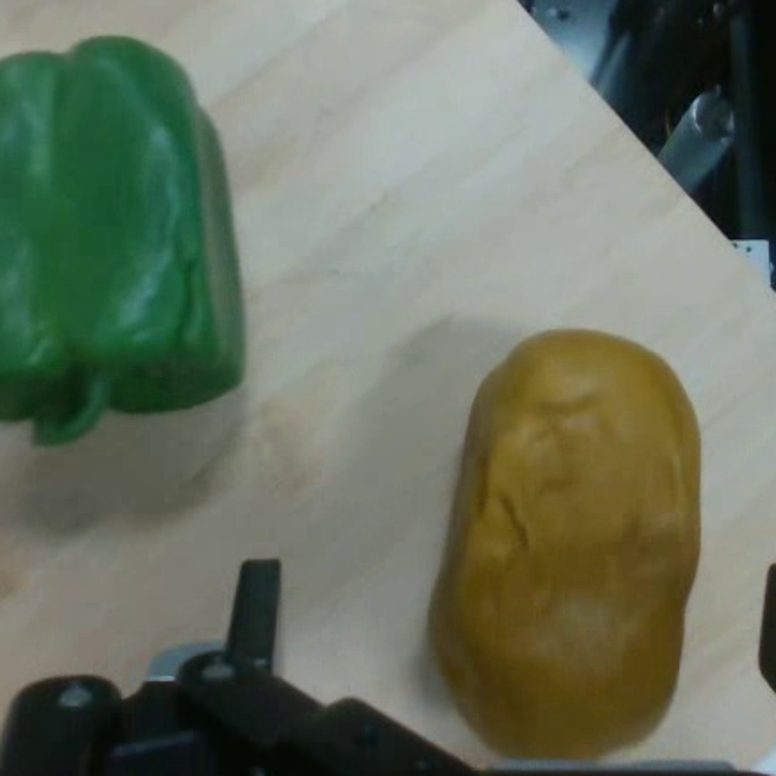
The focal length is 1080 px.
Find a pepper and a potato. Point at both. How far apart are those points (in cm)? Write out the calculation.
Pepper: pixel (79, 274), depth ≈ 21.7 cm
Potato: pixel (569, 567), depth ≈ 21.3 cm
Gap across the image ≈ 11.3 cm
Depth gap = 21.7 - 21.3 = 0.4 cm
Distance = √(gap across the image² + depth gap²) = √(11.3² + 0.4²) = 11.3 cm
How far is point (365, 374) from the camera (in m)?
0.274
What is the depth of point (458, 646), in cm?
22.3
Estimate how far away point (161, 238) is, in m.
0.219
